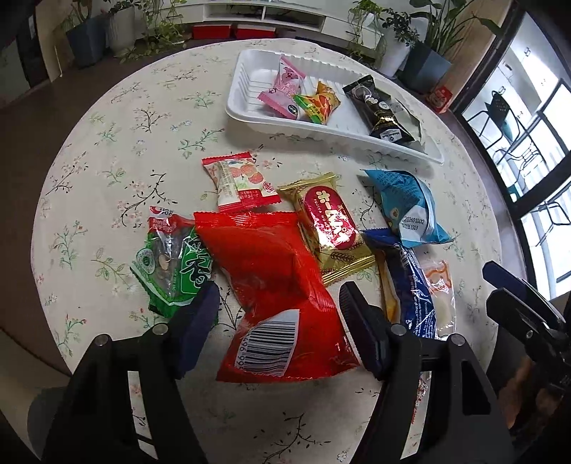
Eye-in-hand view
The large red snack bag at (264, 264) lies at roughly 107 millimetres from the camera.
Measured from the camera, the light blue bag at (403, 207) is 160 millimetres away.
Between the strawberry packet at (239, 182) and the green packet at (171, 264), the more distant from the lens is the strawberry packet.
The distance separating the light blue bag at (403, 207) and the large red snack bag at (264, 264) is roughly 127 millimetres.
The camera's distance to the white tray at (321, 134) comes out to 201 millimetres.
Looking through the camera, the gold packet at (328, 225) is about 155 millimetres away.
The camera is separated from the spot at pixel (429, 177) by 242 millimetres.
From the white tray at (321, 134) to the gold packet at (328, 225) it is 102 millimetres.
